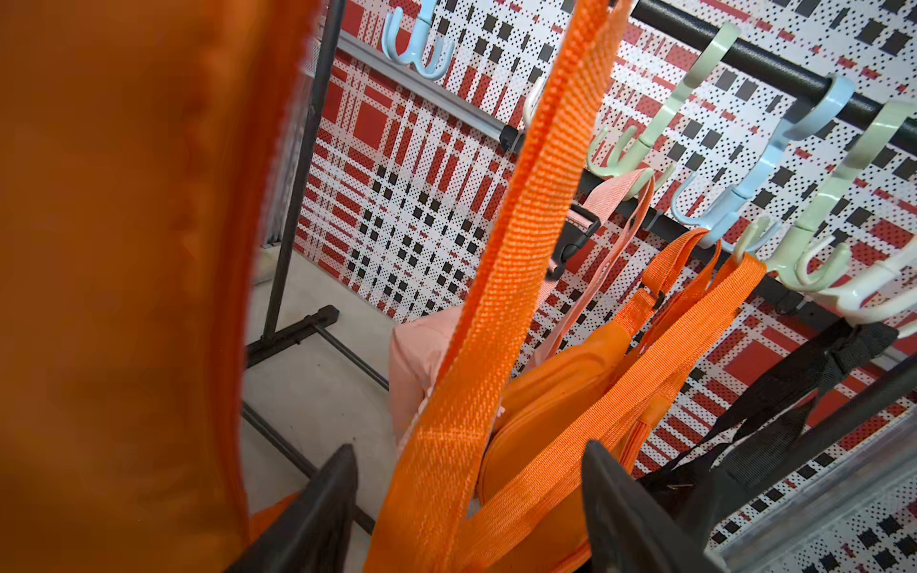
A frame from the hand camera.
Prompt: Which ways, and how much each, should the gripper shift so its fingertips land on the pale green plastic hook at column 628, row 160?
1) 15 centimetres to the right / 5 centimetres up / 26 centimetres forward
2) 15 centimetres to the left / 5 centimetres down / 26 centimetres forward
3) 15 centimetres to the right / 5 centimetres down / 26 centimetres forward
4) 15 centimetres to the left / 5 centimetres up / 26 centimetres forward
Response: 1) 15 centimetres to the right / 5 centimetres up / 26 centimetres forward

Prompt: Please estimate the fingertips' distance from the light blue plastic hook at column 804, row 118.
1) 80 centimetres
2) 126 centimetres
3) 32 centimetres
4) 50 centimetres
Response: 3) 32 centimetres

